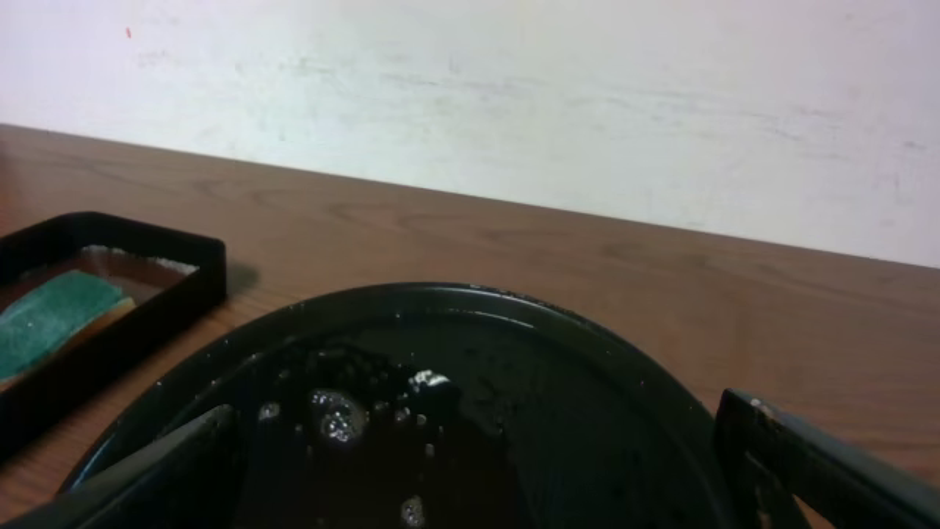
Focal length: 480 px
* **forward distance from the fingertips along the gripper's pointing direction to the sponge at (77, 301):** 23 centimeters.
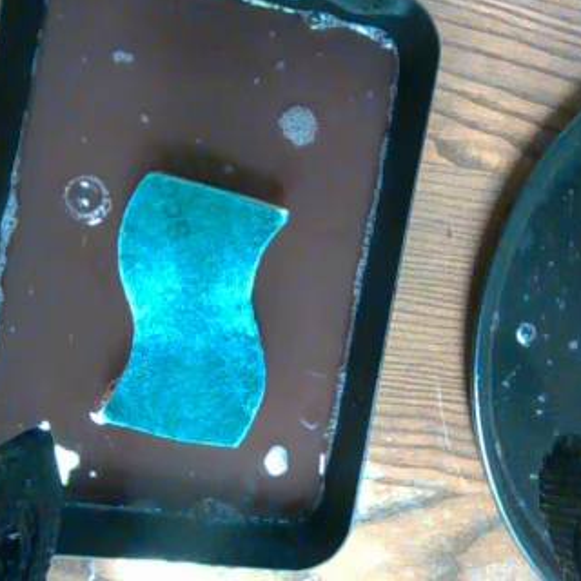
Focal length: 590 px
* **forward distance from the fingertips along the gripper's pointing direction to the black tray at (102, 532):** 12 centimeters.
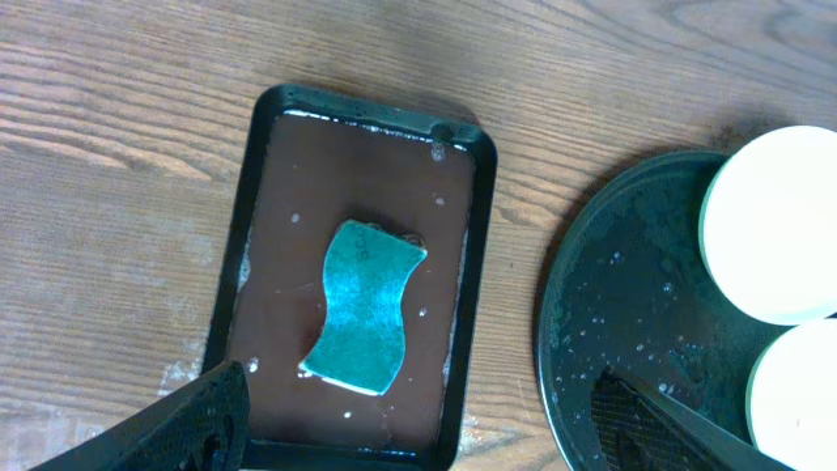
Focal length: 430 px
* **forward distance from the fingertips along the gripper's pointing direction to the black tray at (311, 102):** 28 centimeters.
